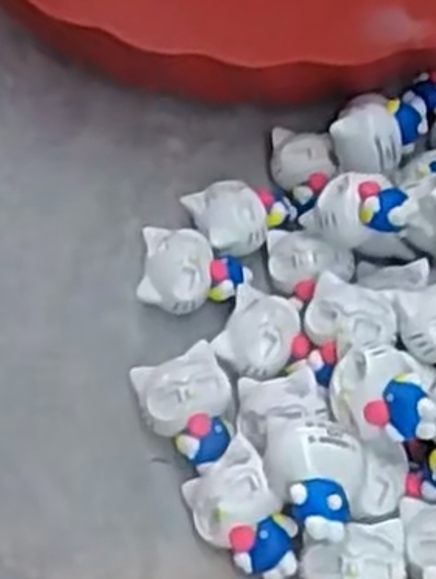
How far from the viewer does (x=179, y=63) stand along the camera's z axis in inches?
12.56

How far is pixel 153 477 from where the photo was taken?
29.3 cm

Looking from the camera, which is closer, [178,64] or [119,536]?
[119,536]

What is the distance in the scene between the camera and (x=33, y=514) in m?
0.283

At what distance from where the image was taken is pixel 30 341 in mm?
312

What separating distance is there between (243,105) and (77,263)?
0.280 feet

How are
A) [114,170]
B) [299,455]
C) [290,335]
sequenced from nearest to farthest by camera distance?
[299,455], [290,335], [114,170]

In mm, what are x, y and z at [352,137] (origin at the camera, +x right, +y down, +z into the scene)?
(42, -48, 322)

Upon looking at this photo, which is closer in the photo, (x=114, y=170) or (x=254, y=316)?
(x=254, y=316)

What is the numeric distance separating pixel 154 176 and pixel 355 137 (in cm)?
7.1

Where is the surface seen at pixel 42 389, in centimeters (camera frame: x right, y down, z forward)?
(-5.2, 2.9, 30.5)

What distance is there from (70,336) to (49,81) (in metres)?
0.107

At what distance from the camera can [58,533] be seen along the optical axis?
0.280m

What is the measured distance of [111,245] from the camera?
1.094 feet

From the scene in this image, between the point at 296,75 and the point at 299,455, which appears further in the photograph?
the point at 296,75

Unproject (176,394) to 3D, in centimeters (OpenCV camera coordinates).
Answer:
(-1.2, 2.9, 28.9)

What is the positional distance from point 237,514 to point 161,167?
5.16 inches

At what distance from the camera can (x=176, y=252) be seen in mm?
314

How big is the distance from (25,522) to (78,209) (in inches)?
4.13

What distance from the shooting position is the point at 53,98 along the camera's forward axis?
364 millimetres

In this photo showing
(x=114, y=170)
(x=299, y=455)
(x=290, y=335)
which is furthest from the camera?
(x=114, y=170)

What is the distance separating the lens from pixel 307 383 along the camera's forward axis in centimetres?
29.1

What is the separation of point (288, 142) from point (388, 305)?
7.4 centimetres
